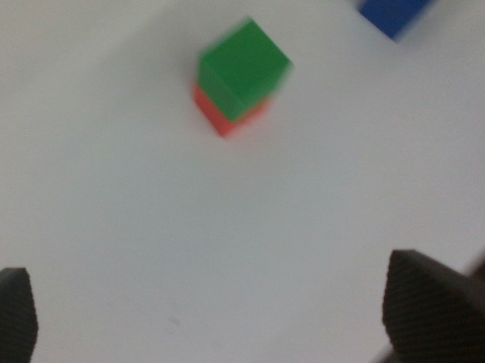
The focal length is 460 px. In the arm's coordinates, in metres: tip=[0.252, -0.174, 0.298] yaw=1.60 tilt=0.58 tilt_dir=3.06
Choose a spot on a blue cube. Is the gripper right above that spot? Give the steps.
Blue cube: at (391, 14)
Spot straight below the gripper: (172, 288)
Offset right in the image ~ 0.213 m
Offset up in the image ~ 0.251 m
Image right, in the arm's axes = (cos(yaw), sin(yaw)) = (cos(1.60), sin(1.60)) = (-0.029, 1.000)
Image up, in the arm's axes = (-sin(yaw), cos(yaw)) = (-1.000, -0.029)
Move = offset right * image right + offset up * image up = 0.213 * (-0.029, 1.000) + 0.251 * (-1.000, -0.029) = (-0.257, 0.206) m
Target = tip + move = (0.252, -0.174) + (-0.257, 0.206) = (-0.005, 0.032) m
Length of the move = sqrt((-0.257)**2 + 0.206**2) = 0.329 m
Lined up (within 0.02 m)? 0.329 >= 0.02, so no
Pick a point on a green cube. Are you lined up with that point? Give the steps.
Green cube: at (245, 65)
Spot straight below the gripper: (172, 288)
Offset right in the image ~ 0.056 m
Offset up in the image ~ 0.165 m
Image right, in the arm's axes = (cos(yaw), sin(yaw)) = (cos(1.60), sin(1.60)) = (-0.029, 1.000)
Image up, in the arm's axes = (-sin(yaw), cos(yaw)) = (-1.000, -0.029)
Move = offset right * image right + offset up * image up = 0.056 * (-0.029, 1.000) + 0.165 * (-1.000, -0.029) = (-0.167, 0.051) m
Target = tip + move = (0.252, -0.174) + (-0.167, 0.051) = (0.085, -0.123) m
Length of the move = sqrt((-0.167)**2 + 0.051**2) = 0.175 m
Lined up (within 0.02 m)? 0.175 >= 0.02, so no
